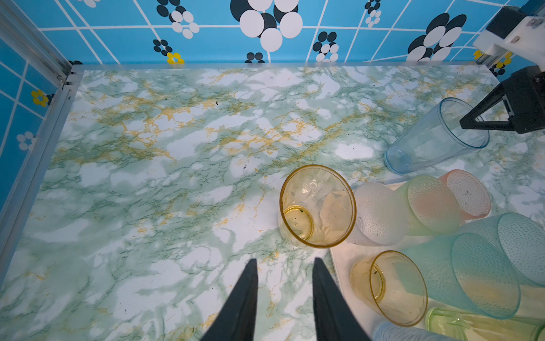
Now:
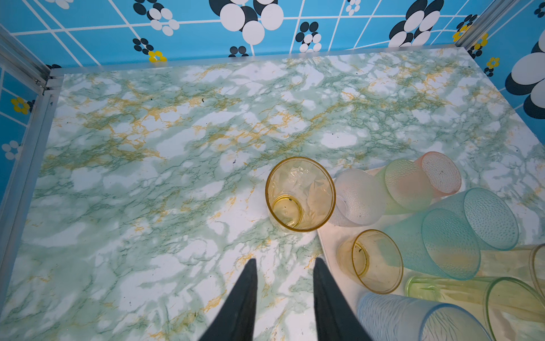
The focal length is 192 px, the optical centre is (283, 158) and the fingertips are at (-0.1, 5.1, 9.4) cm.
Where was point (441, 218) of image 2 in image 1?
[471, 243]
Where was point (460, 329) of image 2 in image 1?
out of view
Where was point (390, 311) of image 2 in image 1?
out of view
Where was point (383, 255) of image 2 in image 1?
[402, 280]
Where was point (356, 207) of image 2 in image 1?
[373, 224]
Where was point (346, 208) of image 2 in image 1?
[361, 224]
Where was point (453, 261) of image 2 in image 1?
[486, 295]
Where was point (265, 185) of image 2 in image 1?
[279, 193]
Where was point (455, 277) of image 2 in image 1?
[490, 315]
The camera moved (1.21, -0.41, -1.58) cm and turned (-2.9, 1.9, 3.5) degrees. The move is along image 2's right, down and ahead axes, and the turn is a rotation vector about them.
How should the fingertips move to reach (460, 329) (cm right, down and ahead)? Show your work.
Same point in image 1: out of view, so can't triangulate
Depth by eye ≈ 18.7 cm
Right of the camera ≈ 17.2 cm
Down from the camera ≈ 15.8 cm
From the fingertips = (right, down, depth) − fingertips = (17.2, 15.8, 18.7) − (-0.1, 5.1, 9.4) = (17.3, 10.7, 9.3) cm
Between the fingers? no
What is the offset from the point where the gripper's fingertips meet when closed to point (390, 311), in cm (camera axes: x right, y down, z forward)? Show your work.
Same point in image 1: out of view, so can't triangulate
Depth by eye ≈ 22.5 cm
Right of the camera ≈ 12.5 cm
Down from the camera ≈ 17.0 cm
From the fingertips = (right, down, depth) − fingertips = (12.5, 17.0, 22.5) − (-0.1, 5.1, 9.4) = (12.6, 11.9, 13.1) cm
Between the fingers? no
